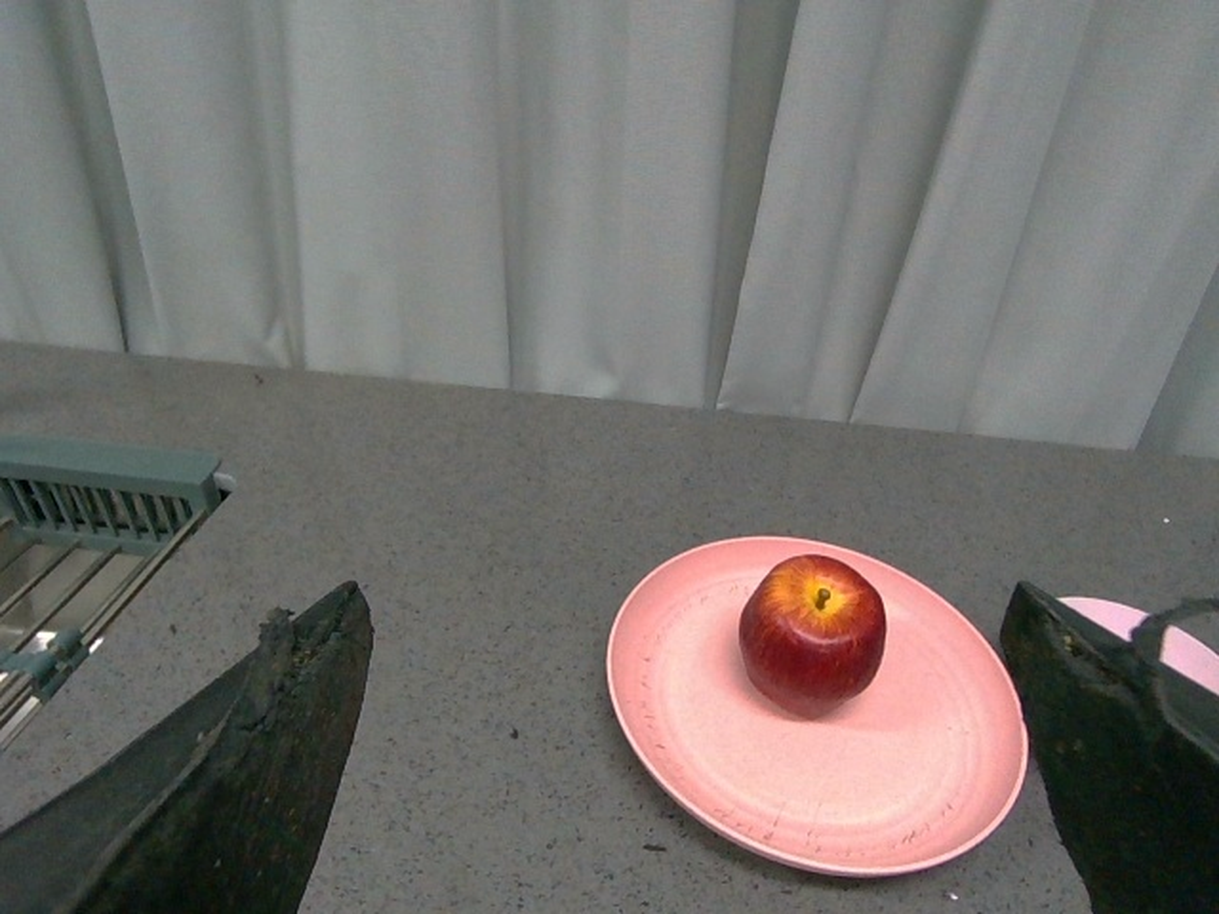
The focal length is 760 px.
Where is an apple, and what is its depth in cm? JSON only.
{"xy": [814, 614], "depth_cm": 39.8}
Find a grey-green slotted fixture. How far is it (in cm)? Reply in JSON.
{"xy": [96, 515], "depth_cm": 63.8}
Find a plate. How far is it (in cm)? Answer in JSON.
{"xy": [886, 785], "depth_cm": 39.6}
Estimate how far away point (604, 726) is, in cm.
42.3
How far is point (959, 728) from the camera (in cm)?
42.0
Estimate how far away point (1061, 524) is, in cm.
60.7
